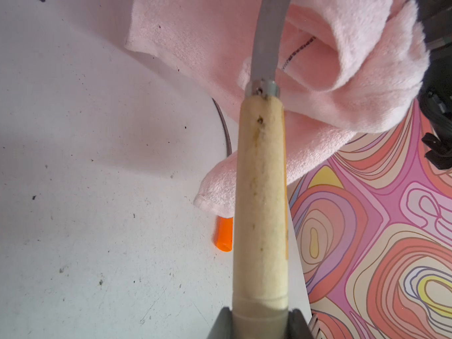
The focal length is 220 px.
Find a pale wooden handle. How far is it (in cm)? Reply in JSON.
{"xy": [261, 237], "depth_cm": 8.1}
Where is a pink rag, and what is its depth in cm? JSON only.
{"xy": [353, 61], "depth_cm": 12.6}
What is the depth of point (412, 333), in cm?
62.0
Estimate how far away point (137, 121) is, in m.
0.265
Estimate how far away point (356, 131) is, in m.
0.157
